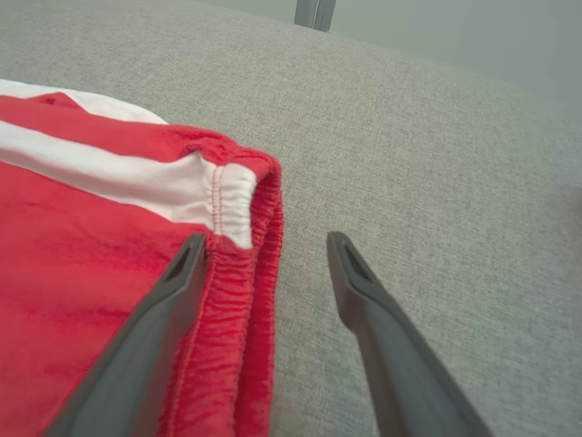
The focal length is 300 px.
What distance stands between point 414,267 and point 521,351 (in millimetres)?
53

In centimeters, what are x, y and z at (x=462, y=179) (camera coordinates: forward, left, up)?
(18.9, -10.0, 2.3)

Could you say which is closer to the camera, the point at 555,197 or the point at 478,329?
the point at 478,329

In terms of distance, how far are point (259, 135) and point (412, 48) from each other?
21.24 inches

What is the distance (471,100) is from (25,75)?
33.6 cm

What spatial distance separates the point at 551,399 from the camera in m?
0.127

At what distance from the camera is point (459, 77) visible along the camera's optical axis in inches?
10.72

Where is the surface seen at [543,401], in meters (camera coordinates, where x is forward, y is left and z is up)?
(0.126, -0.099, -0.072)

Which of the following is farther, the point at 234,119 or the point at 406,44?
the point at 406,44

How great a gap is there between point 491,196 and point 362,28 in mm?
530

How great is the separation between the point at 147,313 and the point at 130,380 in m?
0.017

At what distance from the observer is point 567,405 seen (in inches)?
5.00

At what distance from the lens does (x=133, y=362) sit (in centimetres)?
5.9

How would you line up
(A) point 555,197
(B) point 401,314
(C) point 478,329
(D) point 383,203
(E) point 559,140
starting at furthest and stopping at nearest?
(E) point 559,140 → (A) point 555,197 → (D) point 383,203 → (C) point 478,329 → (B) point 401,314

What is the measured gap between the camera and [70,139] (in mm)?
128

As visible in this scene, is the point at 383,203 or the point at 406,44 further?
the point at 406,44

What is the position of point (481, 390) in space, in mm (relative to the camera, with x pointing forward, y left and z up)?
(124, -74, -67)

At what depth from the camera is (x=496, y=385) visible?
0.126m

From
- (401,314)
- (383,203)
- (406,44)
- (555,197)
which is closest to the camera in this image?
(401,314)

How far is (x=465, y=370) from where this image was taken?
127 mm

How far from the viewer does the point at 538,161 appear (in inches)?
8.47

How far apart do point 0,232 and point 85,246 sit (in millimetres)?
40

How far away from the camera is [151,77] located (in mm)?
200
